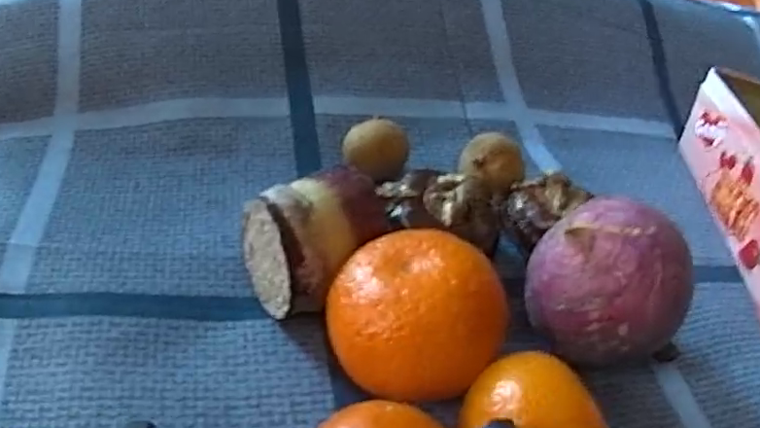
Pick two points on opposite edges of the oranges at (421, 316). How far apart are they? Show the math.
Actual span ≈ 4.8 cm
Endpoints: (325, 316), (509, 316)
Apparent span = 509 - 325 = 184 px
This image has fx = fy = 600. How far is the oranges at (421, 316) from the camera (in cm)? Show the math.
Distance from the camera = focal length · actual span / apparent span = 600 · 4.8 / 184 = 15.7 cm
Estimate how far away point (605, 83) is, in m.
0.278
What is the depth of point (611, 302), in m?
0.139
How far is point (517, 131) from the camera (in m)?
0.256
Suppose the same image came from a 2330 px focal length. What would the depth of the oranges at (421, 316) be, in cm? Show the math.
Distance from the camera = focal length · actual span / apparent span = 2330 · 4.8 / 184 = 60.8 cm
